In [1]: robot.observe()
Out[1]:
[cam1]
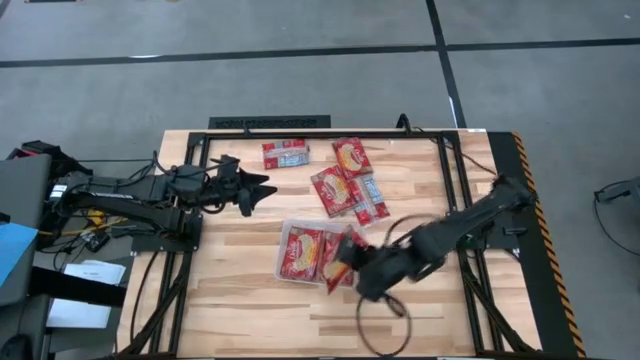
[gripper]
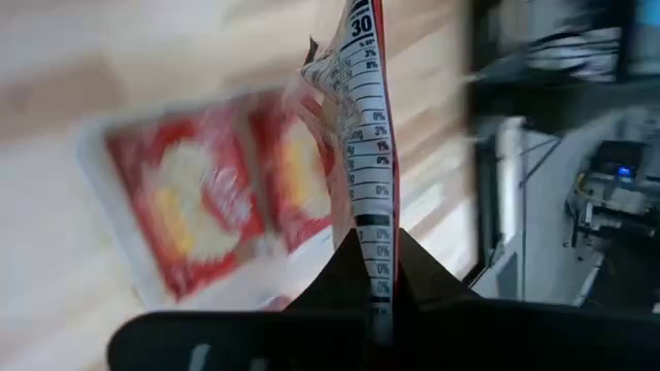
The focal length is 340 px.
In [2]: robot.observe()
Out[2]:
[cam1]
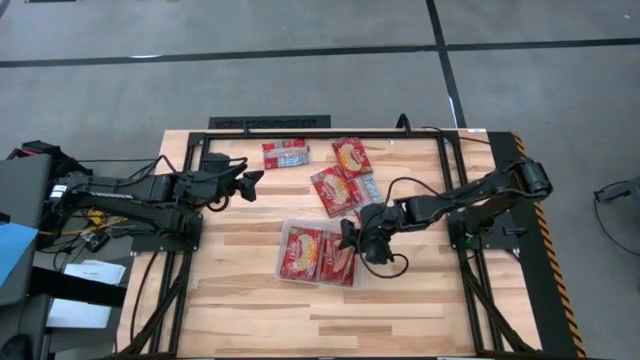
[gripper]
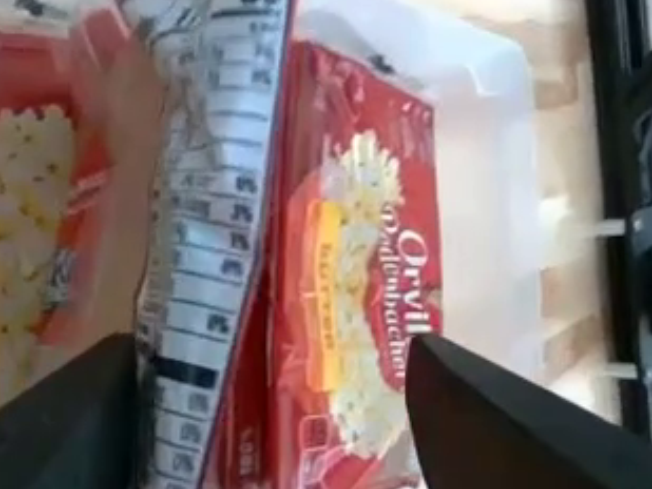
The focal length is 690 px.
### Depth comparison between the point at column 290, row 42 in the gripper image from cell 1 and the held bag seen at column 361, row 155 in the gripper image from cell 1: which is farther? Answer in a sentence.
The point at column 290, row 42 in the gripper image from cell 1 lies farther out.

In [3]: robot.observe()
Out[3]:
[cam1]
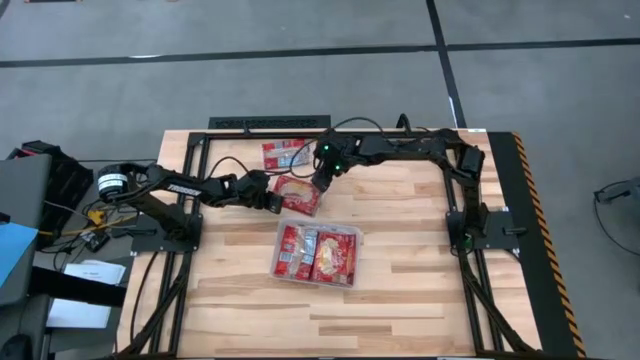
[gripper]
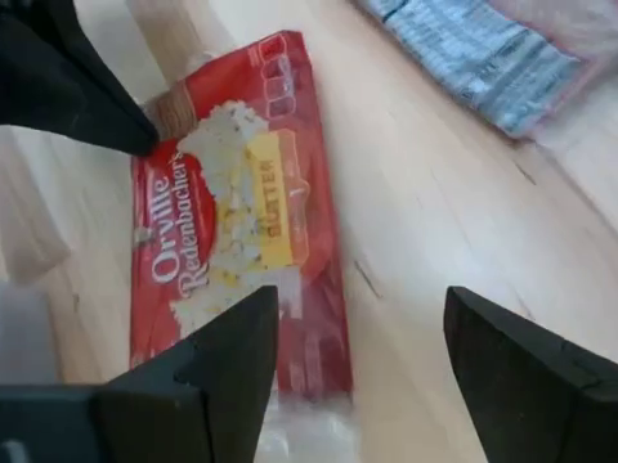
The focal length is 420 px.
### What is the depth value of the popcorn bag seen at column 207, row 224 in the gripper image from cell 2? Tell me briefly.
Approximately 3.6 inches.

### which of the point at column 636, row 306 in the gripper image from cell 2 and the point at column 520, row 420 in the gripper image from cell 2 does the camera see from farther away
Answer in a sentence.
That would be the point at column 636, row 306 in the gripper image from cell 2.

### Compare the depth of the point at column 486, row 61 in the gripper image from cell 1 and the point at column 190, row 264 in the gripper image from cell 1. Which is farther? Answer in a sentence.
The point at column 486, row 61 in the gripper image from cell 1 is deeper.

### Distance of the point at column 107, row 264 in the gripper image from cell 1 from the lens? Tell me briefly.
Estimated at 9.4 inches.

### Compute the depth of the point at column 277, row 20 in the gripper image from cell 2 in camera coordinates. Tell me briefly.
Somewhere near 3.7 inches.

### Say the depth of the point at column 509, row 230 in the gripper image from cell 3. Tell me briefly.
6.5 inches.

